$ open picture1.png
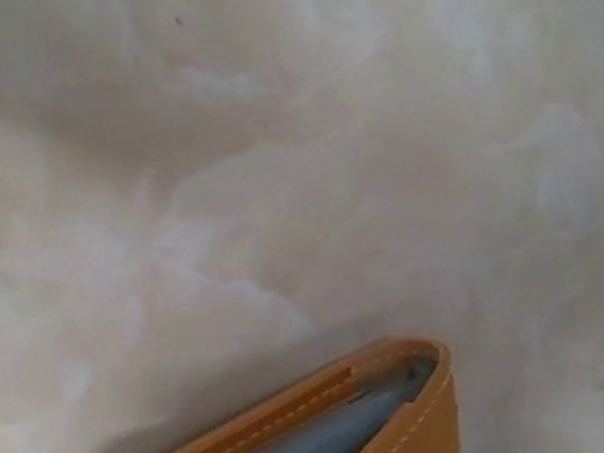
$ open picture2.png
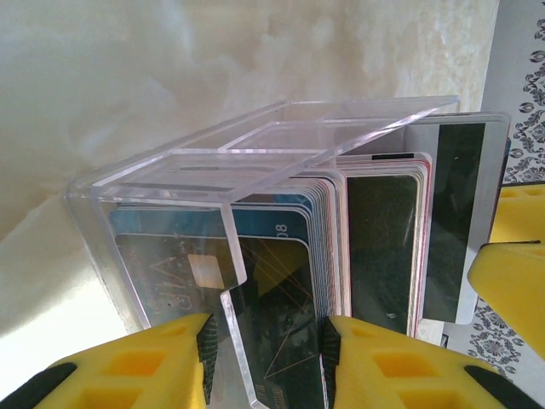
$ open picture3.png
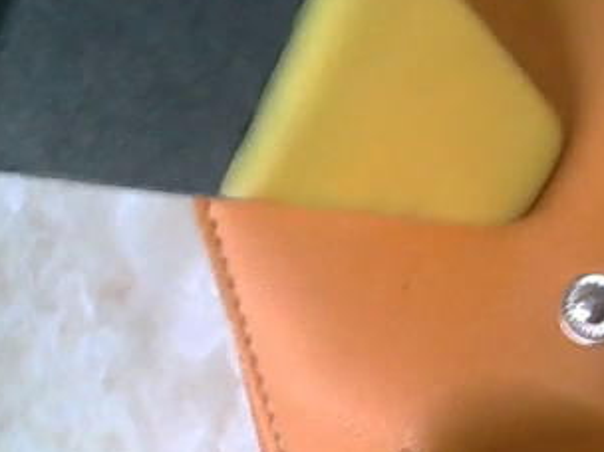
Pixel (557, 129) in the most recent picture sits 9.6 cm from the camera.
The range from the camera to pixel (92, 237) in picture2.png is 9.6 cm.
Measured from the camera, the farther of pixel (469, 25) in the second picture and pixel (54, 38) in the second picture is pixel (469, 25) in the second picture.
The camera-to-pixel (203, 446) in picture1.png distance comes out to 14.4 cm.
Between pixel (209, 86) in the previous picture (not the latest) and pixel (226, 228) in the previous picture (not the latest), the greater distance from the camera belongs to pixel (209, 86) in the previous picture (not the latest).
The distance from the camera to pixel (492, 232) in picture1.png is 18.6 cm.
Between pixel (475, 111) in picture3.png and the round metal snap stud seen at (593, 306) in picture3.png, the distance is 2.9 cm.
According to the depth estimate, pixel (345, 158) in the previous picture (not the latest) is 10.3 cm from the camera.
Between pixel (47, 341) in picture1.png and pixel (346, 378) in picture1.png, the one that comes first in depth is pixel (47, 341) in picture1.png.
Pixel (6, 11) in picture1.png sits 11.7 cm from the camera.
